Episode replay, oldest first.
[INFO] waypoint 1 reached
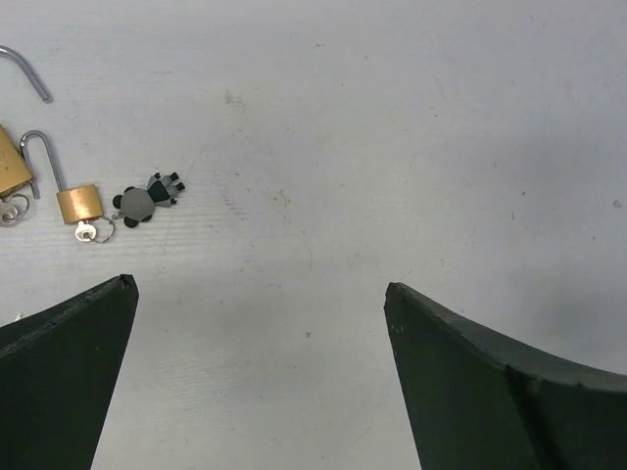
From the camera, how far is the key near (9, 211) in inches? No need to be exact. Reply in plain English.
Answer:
That's 12 in.
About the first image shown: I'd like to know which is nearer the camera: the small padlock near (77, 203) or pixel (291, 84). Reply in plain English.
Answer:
That would be the small padlock near (77, 203).
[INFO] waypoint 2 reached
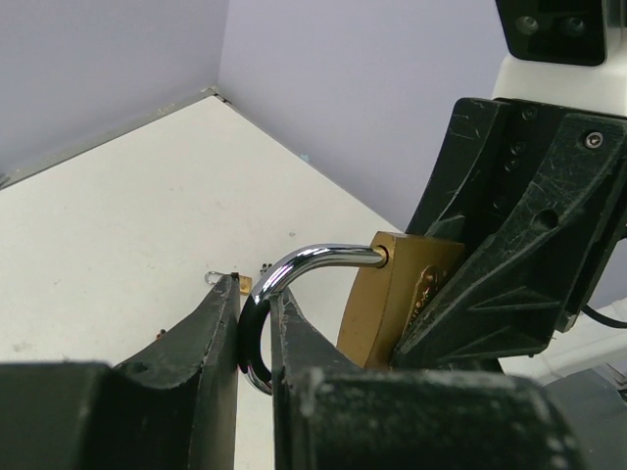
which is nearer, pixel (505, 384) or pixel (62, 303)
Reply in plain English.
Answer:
It's pixel (505, 384).
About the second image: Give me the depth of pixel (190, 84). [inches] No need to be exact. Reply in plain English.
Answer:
Pixel (190, 84) sits about 37 in away.
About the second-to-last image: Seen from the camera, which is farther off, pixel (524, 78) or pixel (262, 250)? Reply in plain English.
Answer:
It would be pixel (524, 78).
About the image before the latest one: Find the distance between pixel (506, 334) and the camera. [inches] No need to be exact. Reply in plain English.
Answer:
18 in.
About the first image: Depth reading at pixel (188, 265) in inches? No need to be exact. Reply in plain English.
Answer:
I'd estimate 14 in.
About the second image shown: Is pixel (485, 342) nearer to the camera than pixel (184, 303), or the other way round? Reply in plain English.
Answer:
Pixel (485, 342), I think.
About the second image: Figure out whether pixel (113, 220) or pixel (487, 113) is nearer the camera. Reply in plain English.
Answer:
That would be pixel (487, 113).
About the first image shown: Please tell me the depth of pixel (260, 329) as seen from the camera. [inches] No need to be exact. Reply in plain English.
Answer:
Its depth is about 15 in.
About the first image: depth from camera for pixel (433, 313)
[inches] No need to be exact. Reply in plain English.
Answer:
It's about 4 in away.
